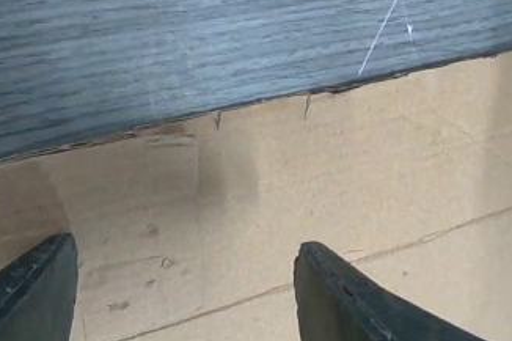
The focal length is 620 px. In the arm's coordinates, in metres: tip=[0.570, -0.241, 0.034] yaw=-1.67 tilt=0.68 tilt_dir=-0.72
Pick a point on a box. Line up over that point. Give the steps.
Box: pixel (481, 184)
Where the gripper would land: (157, 219)
Offset right in the picture ≈ 0.119 m
Offset up in the picture ≈ -0.008 m (measured in the arm's xy plane; from this camera angle, the point appears above the landing spot)
Picture right, in the arm's axes = (cos(yaw), sin(yaw)) = (cos(-1.67), sin(-1.67)) = (-0.099, -0.995)
Picture up, in the arm's axes = (-sin(yaw), cos(yaw)) = (0.995, -0.099)
Move = offset right × picture right + offset up × picture up = 0.119 × (-0.099, -0.995) + (-0.008) × (0.995, -0.099) = (-0.020, -0.118) m
Goal = tip + move = (0.570, -0.241) + (-0.020, -0.118) = (0.550, -0.359) m
Distance to move = √((-0.020)² + (-0.118)²) = 0.120 m
Lined up before moving (within 0.02 m)? 0.120 ≥ 0.02, so no
